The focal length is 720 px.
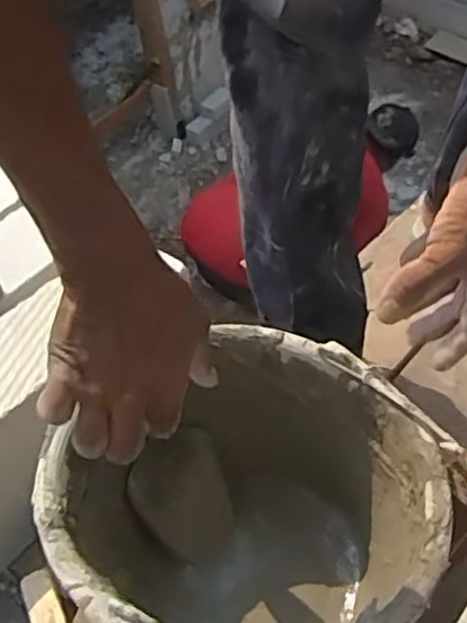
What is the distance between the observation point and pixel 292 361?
60.2 centimetres

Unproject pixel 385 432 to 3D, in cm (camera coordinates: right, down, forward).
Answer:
(12.1, 9.7, 55.9)

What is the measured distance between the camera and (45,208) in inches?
17.76

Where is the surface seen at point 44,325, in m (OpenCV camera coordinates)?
(-0.183, 0.015, 0.737)

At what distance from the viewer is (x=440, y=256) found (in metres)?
0.459

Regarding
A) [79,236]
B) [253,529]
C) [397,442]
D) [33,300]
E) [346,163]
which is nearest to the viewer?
[79,236]

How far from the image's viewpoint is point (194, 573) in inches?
26.14

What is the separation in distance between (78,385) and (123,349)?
4.1cm

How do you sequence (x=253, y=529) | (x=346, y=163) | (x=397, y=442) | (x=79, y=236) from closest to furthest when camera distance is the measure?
1. (x=79, y=236)
2. (x=397, y=442)
3. (x=346, y=163)
4. (x=253, y=529)

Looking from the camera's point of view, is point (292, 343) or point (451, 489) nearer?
point (451, 489)

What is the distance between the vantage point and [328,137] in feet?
1.889

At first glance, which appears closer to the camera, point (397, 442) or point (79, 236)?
point (79, 236)

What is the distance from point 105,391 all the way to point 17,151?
0.157 m

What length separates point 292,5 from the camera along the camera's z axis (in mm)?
498

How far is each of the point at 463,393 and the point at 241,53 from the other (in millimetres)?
444

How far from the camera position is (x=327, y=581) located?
0.651 meters

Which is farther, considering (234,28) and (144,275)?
(234,28)

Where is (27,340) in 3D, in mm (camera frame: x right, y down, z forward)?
(-198, 30, 732)

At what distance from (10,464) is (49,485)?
189mm

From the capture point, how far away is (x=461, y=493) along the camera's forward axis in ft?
1.662

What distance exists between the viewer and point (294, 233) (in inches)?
25.54

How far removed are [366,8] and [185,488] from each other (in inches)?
16.64

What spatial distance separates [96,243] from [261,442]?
33.1 centimetres
